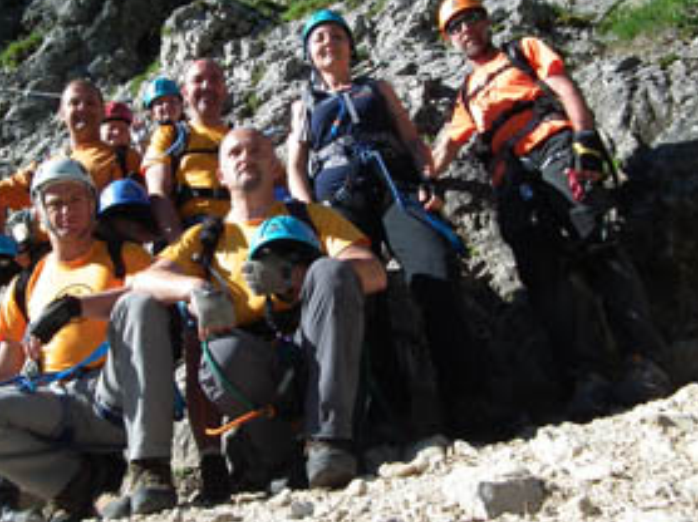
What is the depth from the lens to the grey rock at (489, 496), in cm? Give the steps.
Opposite edges: (444, 493), (547, 493)
Real size parallel to the image plane ~ 36.2 cm
Apparent size = 547 - 444 = 103 px
Focal length ~ 720 px
Depth = focal length * real size / apparent size = 720 * 36.2 / 103 = 253.0 cm
